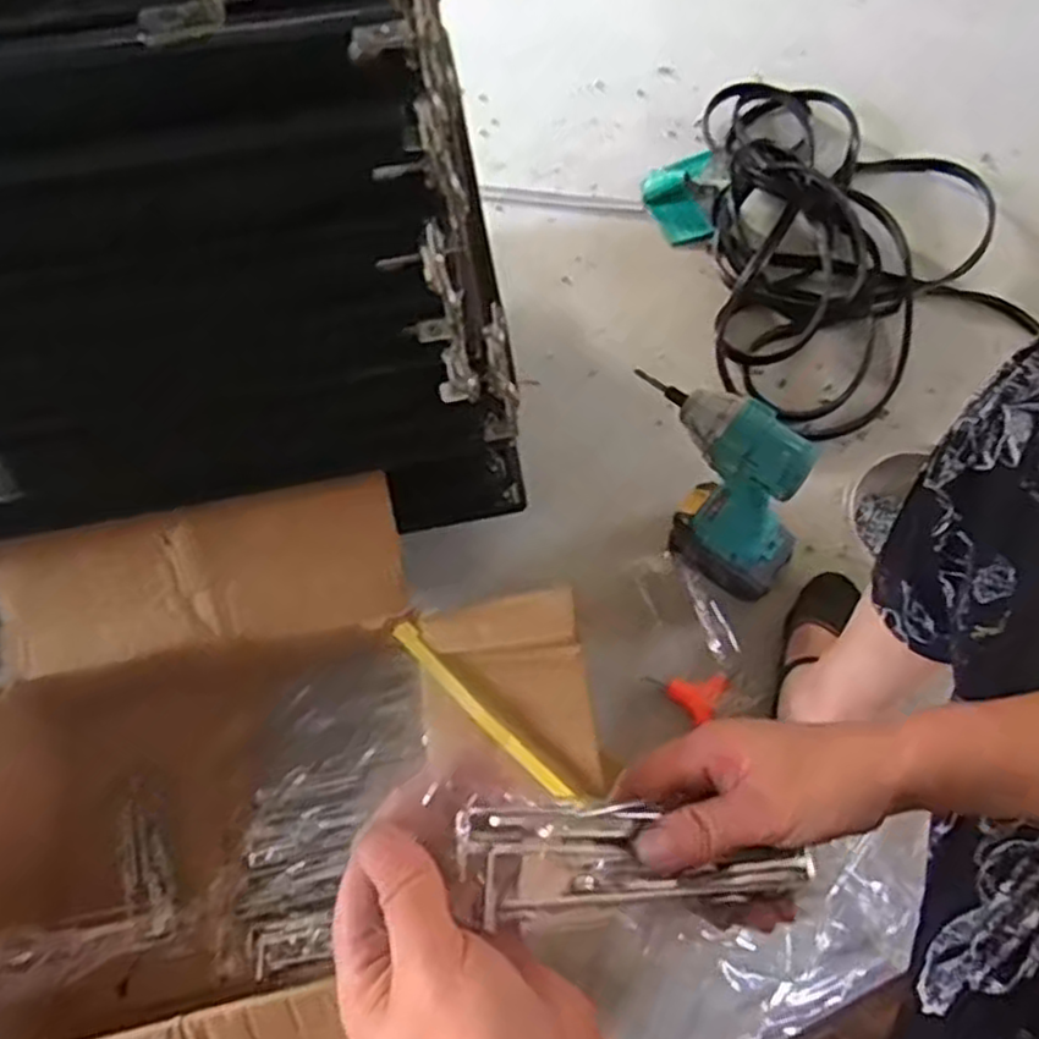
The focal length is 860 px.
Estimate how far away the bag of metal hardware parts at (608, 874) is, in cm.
36.7
